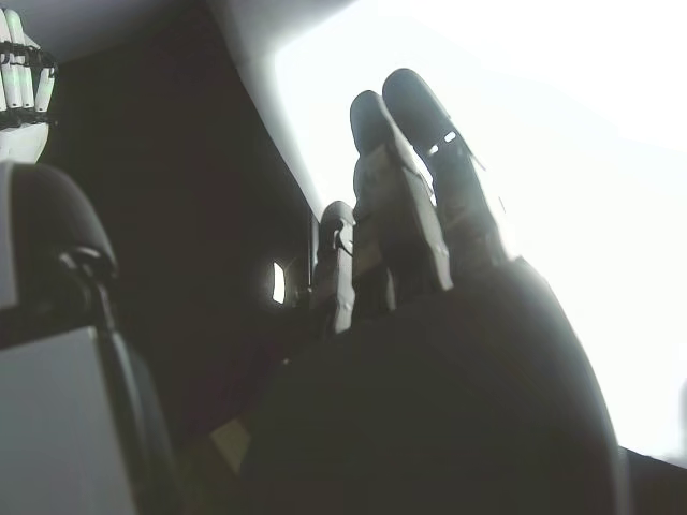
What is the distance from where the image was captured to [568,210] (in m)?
0.40

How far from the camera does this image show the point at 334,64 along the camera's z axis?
0.48 meters

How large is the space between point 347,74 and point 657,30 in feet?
1.10

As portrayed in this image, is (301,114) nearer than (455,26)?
No

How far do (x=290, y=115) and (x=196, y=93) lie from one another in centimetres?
27.7

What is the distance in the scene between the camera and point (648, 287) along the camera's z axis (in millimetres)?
389

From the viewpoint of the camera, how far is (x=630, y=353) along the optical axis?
0.45m

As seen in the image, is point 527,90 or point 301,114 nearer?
point 527,90

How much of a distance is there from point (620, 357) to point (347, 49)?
21.03 inches

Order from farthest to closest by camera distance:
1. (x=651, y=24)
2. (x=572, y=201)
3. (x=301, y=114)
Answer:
(x=301, y=114)
(x=572, y=201)
(x=651, y=24)

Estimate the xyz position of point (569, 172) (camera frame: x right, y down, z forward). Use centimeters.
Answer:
(21.6, -10.9, 37.8)

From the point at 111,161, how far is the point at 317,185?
46.8cm

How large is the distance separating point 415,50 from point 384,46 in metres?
0.04

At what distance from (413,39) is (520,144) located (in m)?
0.17

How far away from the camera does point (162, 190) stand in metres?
0.80

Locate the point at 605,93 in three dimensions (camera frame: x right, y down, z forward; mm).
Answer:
(220, -167, 323)

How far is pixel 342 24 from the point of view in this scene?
440mm

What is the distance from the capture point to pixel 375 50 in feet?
1.43

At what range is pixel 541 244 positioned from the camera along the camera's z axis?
440mm

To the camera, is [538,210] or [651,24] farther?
[538,210]

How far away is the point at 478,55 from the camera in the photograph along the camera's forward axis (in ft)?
1.22

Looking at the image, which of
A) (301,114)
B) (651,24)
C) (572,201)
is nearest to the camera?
(651,24)

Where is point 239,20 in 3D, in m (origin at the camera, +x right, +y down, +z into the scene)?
(-0.196, -0.390, 0.539)
